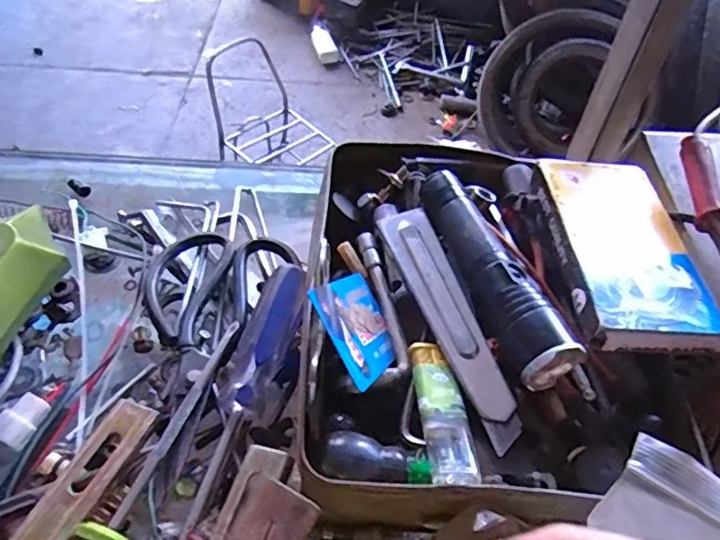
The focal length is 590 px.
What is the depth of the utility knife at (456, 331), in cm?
33.3
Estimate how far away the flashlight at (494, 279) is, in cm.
33.7
